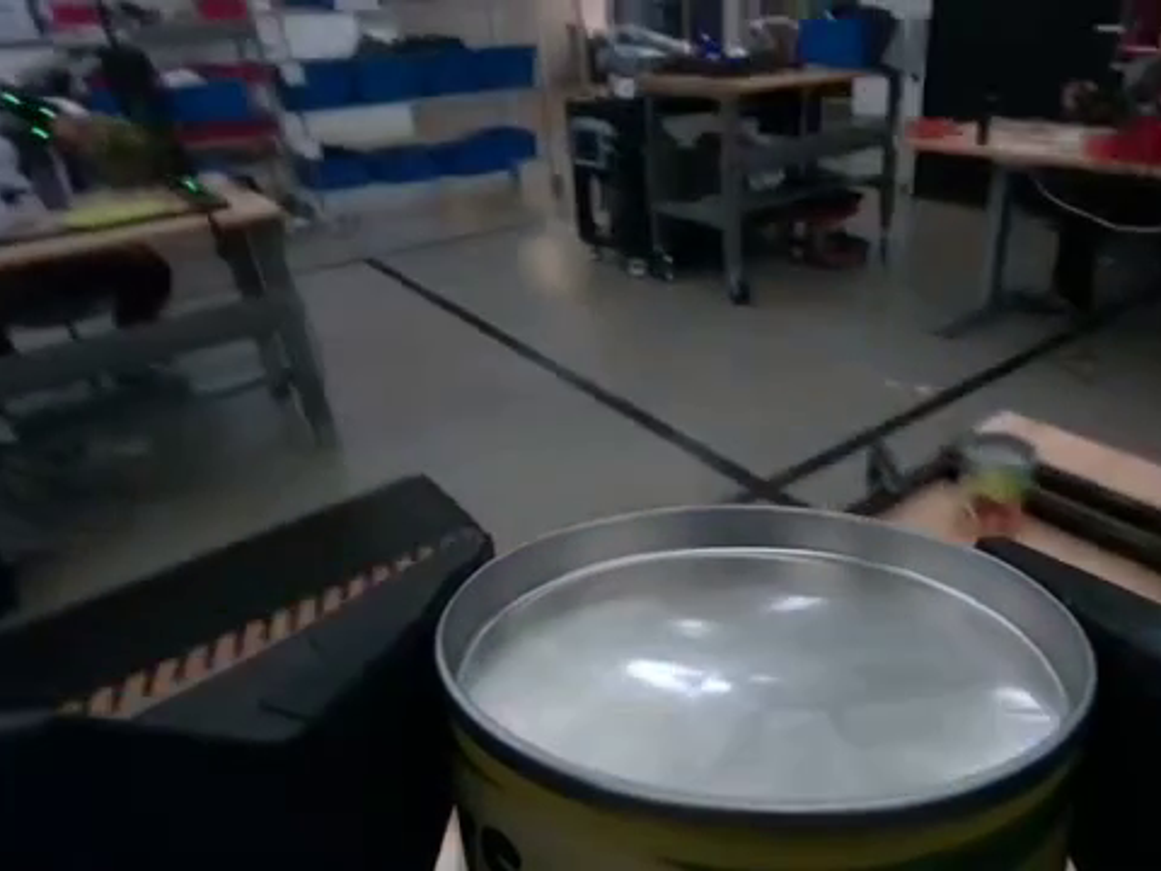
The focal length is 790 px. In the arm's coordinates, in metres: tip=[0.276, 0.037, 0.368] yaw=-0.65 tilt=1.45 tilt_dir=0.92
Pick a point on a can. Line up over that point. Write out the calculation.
Can: pixel (763, 678)
Spot straight below the gripper: (750, 579)
Offset right in the picture ≈ 0.000 m
Offset up in the picture ≈ -0.020 m
Picture right, in the arm's axes = (cos(yaw), sin(yaw)) = (cos(-0.65), sin(-0.65)) = (0.796, -0.605)
Picture up, in the arm's axes = (-sin(yaw), cos(yaw)) = (0.605, 0.796)
Move = offset right * picture right + offset up * picture up = 0.000 * (0.796, -0.605) + (-0.020) * (0.605, 0.796) = (-0.012, -0.016) m
Target = tip + move = (0.276, 0.037) + (-0.012, -0.016) = (0.264, 0.021) m
Distance to move = sqrt((-0.012)^2 + (-0.016)^2) = 0.02000 m
Already lined up (within 0.02 m)? 0.02000 >= 0.02, so no
